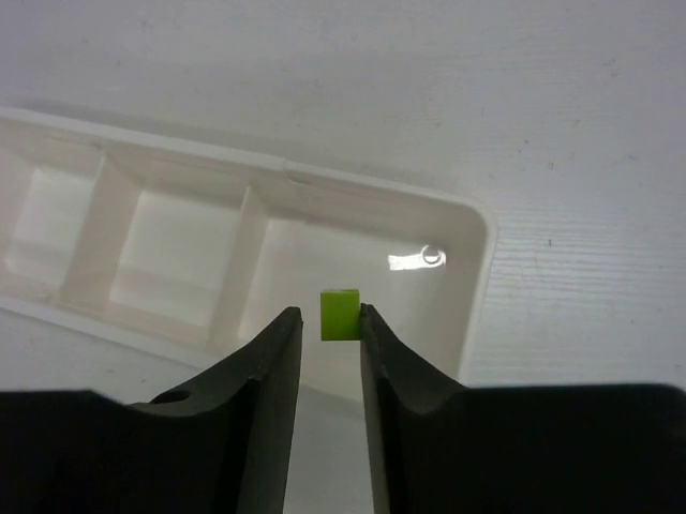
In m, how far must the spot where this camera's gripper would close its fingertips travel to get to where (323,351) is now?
0.093

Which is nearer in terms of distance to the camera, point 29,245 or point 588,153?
point 588,153

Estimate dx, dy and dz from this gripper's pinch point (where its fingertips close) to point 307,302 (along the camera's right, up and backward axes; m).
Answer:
(-0.016, -0.005, -0.091)

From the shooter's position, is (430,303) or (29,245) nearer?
(430,303)

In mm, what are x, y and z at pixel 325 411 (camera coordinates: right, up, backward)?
(-11, -84, -233)

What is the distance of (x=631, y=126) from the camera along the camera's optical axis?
234 mm

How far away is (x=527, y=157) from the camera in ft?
0.785

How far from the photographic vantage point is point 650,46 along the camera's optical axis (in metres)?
0.240

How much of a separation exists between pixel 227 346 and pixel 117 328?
61mm

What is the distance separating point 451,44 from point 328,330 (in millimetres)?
205

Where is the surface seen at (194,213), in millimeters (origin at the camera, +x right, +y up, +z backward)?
(-91, 28, -256)

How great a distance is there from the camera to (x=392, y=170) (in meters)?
0.248

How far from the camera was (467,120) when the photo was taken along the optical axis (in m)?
0.247

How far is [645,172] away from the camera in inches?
9.04

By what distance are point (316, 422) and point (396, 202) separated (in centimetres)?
12.8

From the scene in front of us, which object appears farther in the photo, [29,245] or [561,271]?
[29,245]

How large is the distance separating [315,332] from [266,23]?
0.202 meters

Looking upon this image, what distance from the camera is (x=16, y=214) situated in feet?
0.890

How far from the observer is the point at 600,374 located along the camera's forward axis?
0.218 metres

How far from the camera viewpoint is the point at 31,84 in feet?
0.957

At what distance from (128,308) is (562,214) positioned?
25.7 cm

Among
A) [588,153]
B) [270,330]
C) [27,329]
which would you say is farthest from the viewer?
[27,329]

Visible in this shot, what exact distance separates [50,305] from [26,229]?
0.103m

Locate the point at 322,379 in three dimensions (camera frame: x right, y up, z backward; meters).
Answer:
(-0.013, -0.066, -0.235)

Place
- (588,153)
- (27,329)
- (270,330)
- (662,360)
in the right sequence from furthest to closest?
(27,329) > (588,153) > (662,360) > (270,330)

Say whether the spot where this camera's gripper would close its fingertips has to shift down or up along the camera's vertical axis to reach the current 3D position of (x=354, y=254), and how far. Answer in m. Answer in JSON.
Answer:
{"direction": "up", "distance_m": 0.022}

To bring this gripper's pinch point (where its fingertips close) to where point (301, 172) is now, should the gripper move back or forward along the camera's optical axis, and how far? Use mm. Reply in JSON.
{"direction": "forward", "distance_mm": 42}
